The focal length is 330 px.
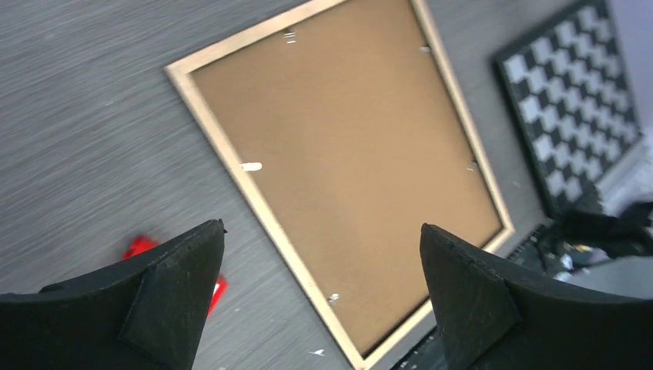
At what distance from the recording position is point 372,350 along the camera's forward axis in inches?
17.90

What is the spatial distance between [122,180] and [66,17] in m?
0.158

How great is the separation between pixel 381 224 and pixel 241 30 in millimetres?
292

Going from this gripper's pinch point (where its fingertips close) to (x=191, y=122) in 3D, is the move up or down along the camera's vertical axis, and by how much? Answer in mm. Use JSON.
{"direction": "up", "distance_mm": 87}

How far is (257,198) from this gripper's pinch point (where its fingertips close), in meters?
0.240

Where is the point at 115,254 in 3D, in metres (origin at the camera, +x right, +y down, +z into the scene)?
(-0.213, 0.068, 0.333)

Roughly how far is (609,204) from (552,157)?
23.7 centimetres

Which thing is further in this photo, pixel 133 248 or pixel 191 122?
pixel 191 122

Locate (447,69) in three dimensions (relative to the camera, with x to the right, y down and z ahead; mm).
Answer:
(173, -168, 474)

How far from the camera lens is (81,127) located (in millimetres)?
315

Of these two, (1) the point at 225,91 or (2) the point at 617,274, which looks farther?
(2) the point at 617,274

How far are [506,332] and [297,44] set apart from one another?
1.236ft

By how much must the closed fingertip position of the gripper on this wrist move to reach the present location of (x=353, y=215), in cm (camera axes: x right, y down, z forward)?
(3.8, 1.9, 28.1)

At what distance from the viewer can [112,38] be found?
32.1 cm

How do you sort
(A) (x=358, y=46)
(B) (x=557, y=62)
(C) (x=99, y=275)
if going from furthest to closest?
(B) (x=557, y=62) → (A) (x=358, y=46) → (C) (x=99, y=275)

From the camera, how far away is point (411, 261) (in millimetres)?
473

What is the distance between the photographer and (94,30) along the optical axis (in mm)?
315

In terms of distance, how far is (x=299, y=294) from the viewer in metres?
0.417

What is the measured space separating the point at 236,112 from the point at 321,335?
29.8 centimetres

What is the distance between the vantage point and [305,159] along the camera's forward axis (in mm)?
399

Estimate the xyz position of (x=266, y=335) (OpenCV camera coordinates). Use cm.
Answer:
(-7.3, 18.0, 40.2)

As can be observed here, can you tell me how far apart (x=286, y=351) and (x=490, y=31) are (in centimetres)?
55.8

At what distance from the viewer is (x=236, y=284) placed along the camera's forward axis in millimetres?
384

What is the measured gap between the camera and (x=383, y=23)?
433 mm

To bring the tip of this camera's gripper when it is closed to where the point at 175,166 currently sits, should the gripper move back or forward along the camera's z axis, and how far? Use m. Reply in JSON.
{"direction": "forward", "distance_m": 0.201}

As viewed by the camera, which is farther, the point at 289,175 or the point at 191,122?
the point at 289,175

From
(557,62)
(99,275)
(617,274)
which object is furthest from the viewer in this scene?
(617,274)
